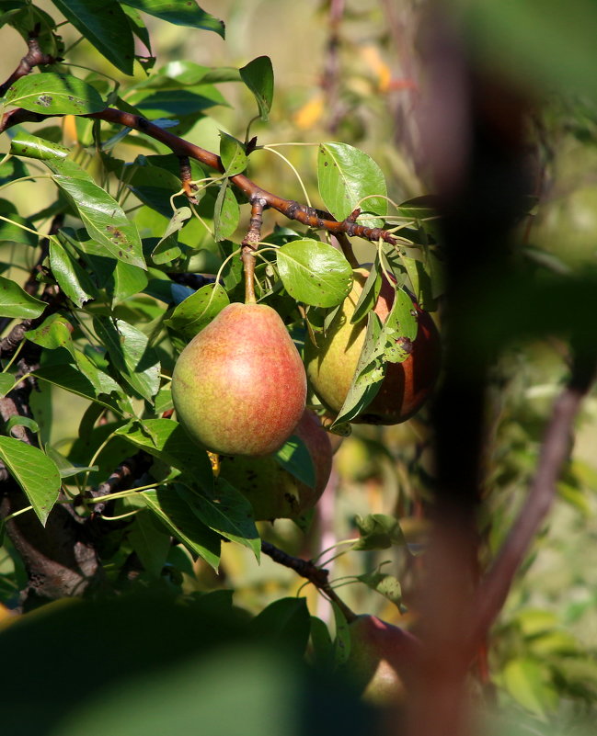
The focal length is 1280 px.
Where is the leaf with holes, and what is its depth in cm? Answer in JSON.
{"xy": [350, 181], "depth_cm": 65.6}
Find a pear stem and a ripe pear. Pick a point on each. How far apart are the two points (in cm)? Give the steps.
Pear stem: pixel (252, 247), depth ≈ 63.2 cm
Ripe pear: pixel (347, 354), depth ≈ 66.3 cm
Difference across the image ≈ 7.1 cm
Depth difference = 66.3 - 63.2 = 3.1 cm
Straight-line distance = √(difference across the image² + depth difference²) = √(7.1² + 3.1²) = 7.7 cm
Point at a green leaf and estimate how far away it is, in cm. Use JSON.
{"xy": [364, 375], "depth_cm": 61.2}
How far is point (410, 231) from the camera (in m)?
0.636
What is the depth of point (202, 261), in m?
0.783
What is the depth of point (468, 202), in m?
0.298
